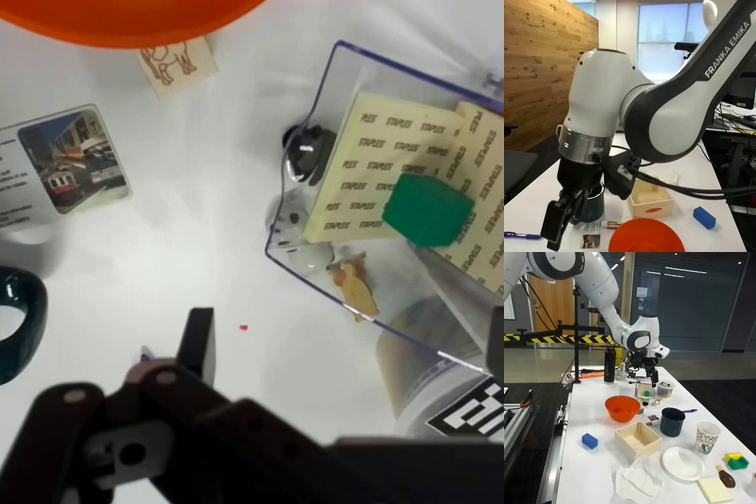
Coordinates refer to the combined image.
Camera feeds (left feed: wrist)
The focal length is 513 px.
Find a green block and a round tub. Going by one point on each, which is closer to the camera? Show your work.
Green block: at (428, 211), depth: about 27.0 cm
Round tub: at (474, 414), depth: about 32.5 cm
Depths: 27.0 < 32.5
Answer: green block
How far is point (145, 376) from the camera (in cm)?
11.5
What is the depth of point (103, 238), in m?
0.303
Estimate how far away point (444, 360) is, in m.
0.310
